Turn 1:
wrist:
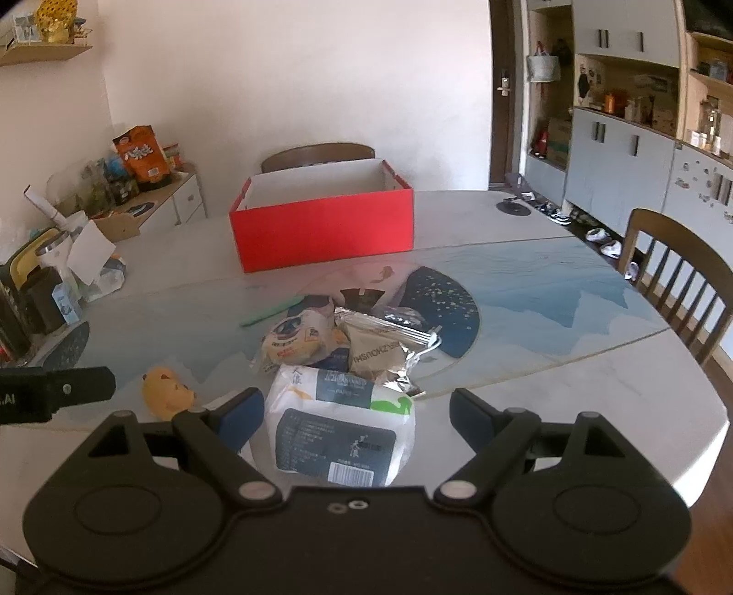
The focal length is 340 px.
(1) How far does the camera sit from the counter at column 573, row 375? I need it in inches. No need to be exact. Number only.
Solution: 12
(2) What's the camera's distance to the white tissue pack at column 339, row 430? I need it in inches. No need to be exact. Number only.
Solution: 10
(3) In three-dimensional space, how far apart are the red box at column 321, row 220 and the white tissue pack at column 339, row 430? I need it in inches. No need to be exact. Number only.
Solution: 13
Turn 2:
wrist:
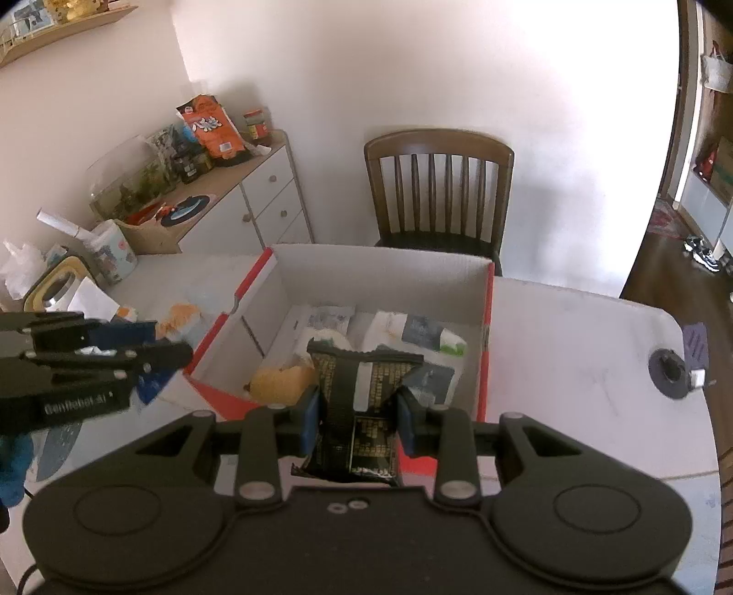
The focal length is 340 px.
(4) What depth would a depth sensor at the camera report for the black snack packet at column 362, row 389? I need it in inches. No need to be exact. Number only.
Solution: 5
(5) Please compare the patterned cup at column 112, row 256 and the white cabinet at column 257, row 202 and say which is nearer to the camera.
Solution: patterned cup
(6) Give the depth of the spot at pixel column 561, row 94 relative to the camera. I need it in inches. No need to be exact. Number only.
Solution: 27
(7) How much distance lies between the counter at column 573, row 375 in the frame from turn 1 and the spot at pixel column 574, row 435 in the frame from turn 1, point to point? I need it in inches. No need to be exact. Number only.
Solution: 12
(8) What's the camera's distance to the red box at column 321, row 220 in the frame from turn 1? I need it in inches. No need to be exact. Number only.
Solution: 19
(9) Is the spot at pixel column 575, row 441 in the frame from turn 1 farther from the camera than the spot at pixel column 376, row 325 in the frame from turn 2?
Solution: Nope
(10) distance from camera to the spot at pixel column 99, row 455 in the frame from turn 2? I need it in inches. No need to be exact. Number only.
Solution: 14
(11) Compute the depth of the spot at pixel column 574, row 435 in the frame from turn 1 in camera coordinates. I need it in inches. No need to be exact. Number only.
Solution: 3
